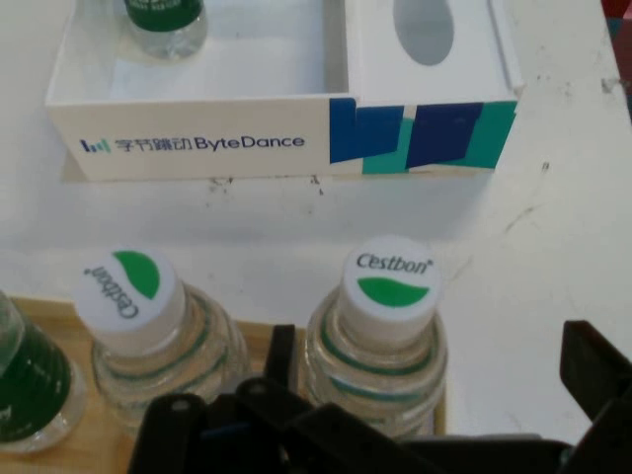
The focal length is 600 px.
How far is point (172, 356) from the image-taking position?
0.661 ft

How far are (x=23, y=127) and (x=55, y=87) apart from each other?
0.110 metres

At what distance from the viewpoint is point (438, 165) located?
1.412ft

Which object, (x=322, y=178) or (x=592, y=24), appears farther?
(x=592, y=24)

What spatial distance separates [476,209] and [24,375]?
0.972 ft

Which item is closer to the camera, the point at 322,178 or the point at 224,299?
the point at 224,299

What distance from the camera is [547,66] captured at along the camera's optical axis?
48.7 centimetres

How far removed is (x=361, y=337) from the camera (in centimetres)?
19.5

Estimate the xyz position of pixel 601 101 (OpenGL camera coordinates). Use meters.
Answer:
(0.221, 0.105, -0.466)

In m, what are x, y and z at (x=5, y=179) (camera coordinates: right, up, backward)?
(-0.230, 0.043, -0.447)

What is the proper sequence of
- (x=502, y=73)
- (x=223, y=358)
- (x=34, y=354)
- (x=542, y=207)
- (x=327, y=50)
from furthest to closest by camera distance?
(x=327, y=50) > (x=542, y=207) > (x=502, y=73) > (x=34, y=354) > (x=223, y=358)

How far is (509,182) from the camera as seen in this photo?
1.413ft

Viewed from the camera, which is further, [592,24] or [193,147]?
[592,24]

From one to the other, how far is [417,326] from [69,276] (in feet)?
0.965

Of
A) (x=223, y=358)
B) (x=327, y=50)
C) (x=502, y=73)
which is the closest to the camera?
(x=223, y=358)

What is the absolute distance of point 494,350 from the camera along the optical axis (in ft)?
1.206

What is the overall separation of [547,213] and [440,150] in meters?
0.086

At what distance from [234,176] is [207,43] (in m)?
0.143

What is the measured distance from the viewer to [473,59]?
1.275 ft

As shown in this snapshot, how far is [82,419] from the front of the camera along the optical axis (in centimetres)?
35.1

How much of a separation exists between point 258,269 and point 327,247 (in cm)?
4.9

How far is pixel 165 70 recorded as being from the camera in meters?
0.496

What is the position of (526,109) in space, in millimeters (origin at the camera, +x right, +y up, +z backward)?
(163, 99, -465)
